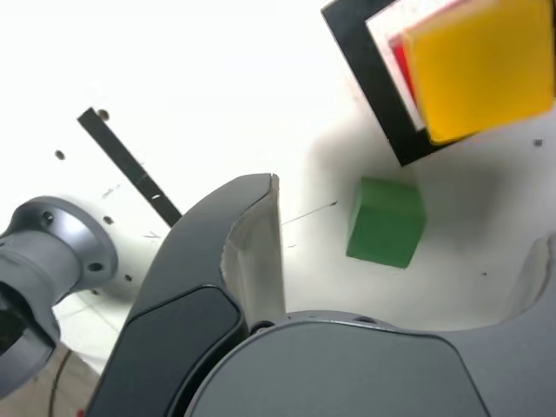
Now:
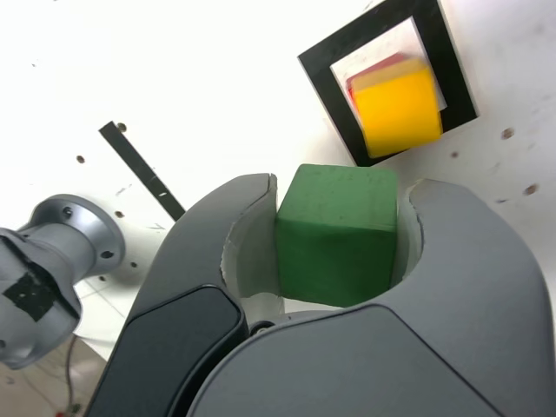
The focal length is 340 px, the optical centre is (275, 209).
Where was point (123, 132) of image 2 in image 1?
[106, 121]
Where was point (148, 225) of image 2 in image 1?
[141, 233]
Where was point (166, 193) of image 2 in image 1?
[160, 195]
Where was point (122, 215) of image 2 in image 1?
[111, 221]
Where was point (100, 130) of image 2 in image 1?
[78, 119]
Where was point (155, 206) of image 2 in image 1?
[148, 211]
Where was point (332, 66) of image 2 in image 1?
[368, 22]
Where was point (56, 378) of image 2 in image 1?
[77, 376]
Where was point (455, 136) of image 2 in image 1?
[541, 117]
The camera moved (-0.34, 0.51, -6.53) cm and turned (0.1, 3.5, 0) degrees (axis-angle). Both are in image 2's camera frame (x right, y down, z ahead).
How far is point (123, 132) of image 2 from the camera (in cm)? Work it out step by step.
Match in image 1: (106, 121)
Lens distortion: small
With the camera's turn undone = (106, 121) rotated by (-0.1, -3.5, 0) degrees = (79, 119)
Disparity in x = 79 - 123 = -44 px
Pixels from centre = 79 - 275 = -196 px
Depth = (focal length * move right - pixels from centre * move ahead) / disparity = (340 * (-0.34) - (-196) * (-6.53)) / (-44) = (-115.6 - 1279.88) / (-44) = -1395.48 / (-44) = 31.7 cm
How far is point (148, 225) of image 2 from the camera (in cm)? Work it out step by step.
Match in image 1: (141, 233)
Lens distortion: small
With the camera's turn undone = (141, 233) rotated by (-0.1, -3.5, 0) degrees = (116, 234)
Disparity in x = 116 - 148 = -32 px
Pixels from centre = 116 - 275 = -159 px
Depth = (focal length * move right - pixels from centre * move ahead) / disparity = (340 * (-0.34) - (-159) * (-6.53)) / (-32) = (-115.6 - 1038.27) / (-32) = -1153.87 / (-32) = 36.1 cm
